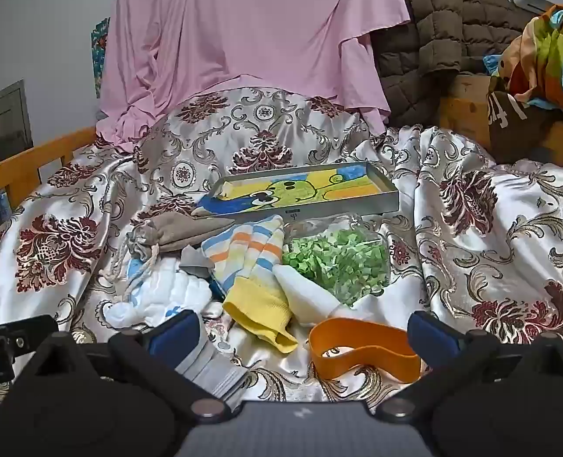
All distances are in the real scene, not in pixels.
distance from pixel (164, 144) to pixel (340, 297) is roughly 67.8 cm
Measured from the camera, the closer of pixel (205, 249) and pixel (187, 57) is pixel (205, 249).
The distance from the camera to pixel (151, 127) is 96.6 cm.
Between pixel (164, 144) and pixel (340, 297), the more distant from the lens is pixel (164, 144).
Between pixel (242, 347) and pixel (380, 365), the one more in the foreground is pixel (380, 365).
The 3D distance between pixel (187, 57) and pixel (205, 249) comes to 109.2 cm.
